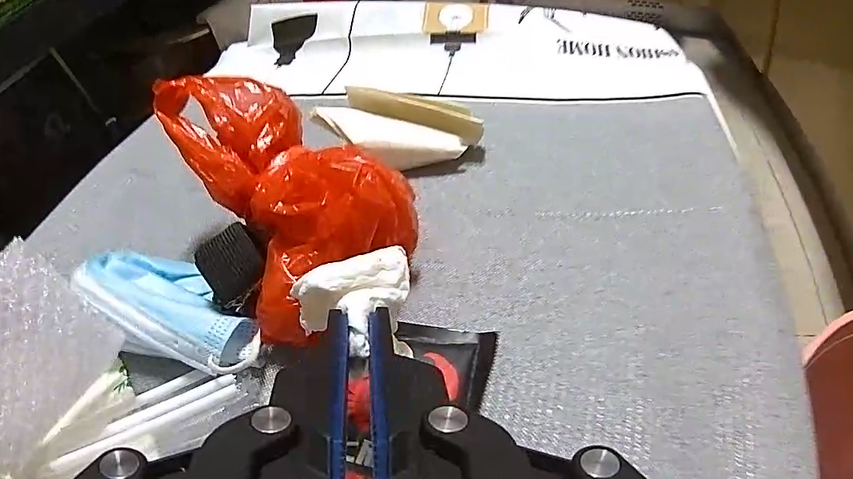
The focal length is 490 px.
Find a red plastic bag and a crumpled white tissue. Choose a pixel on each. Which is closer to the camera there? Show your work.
Red plastic bag: at (332, 203), depth ≈ 19.0 cm
Crumpled white tissue: at (349, 287), depth ≈ 13.4 cm
Compare the depths: 13.4 < 19.0
Closer: crumpled white tissue
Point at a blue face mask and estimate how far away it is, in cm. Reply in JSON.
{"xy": [158, 297], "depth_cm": 20.5}
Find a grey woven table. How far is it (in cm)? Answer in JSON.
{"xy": [597, 242], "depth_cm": 21.7}
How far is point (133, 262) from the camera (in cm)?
23.2
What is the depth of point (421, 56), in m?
0.402
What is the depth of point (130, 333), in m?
0.198
